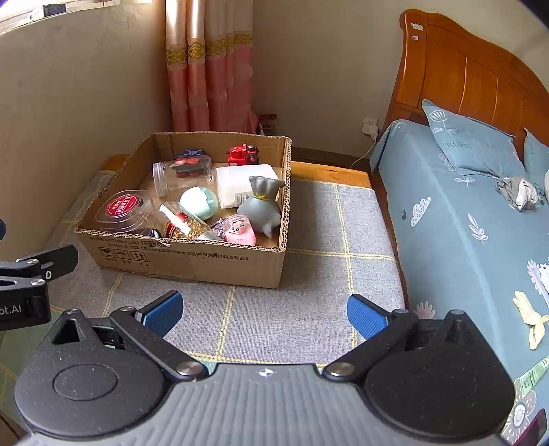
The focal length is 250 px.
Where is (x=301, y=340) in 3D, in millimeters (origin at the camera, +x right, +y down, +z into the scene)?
(40, 116, 265)

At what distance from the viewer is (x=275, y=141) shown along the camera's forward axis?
419 millimetres

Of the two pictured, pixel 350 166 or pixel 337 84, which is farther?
pixel 350 166

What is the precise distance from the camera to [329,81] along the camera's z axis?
1.140m

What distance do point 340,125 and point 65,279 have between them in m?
1.443

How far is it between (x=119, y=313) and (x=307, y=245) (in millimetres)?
297

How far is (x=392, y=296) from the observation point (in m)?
0.303

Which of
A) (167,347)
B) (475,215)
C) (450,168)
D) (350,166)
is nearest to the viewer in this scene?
(167,347)

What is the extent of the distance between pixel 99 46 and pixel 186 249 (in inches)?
19.20

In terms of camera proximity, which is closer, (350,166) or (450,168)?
(450,168)

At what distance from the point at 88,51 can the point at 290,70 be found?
1060 millimetres

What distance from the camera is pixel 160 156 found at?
446 millimetres

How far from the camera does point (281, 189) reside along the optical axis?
14.08 inches

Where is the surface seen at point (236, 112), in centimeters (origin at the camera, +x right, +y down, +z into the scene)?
(-11.8, -50.4, 96.1)

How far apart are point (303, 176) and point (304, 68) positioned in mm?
997

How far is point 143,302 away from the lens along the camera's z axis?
282 millimetres

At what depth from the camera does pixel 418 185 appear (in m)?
0.800

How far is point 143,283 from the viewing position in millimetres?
298

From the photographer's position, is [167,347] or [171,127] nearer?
[167,347]

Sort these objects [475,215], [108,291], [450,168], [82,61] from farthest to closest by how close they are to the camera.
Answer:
[450,168], [475,215], [82,61], [108,291]

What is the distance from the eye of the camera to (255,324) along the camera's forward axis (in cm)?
27.6

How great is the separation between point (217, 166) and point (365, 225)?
276 mm

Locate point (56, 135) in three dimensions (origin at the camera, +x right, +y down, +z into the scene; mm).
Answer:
(-368, -177, 312)
